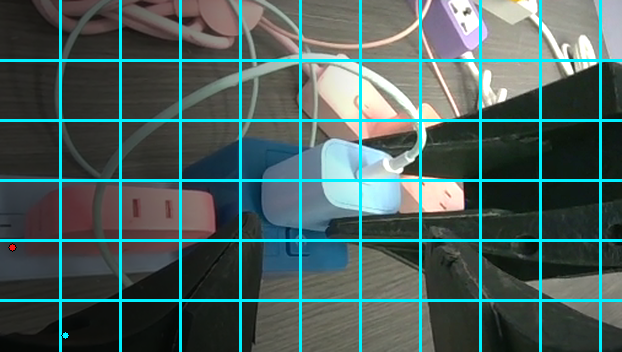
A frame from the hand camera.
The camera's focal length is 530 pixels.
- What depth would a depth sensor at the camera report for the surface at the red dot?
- 229 millimetres
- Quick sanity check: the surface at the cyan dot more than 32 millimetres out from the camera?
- Yes
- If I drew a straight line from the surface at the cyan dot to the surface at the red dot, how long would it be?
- 187 millimetres
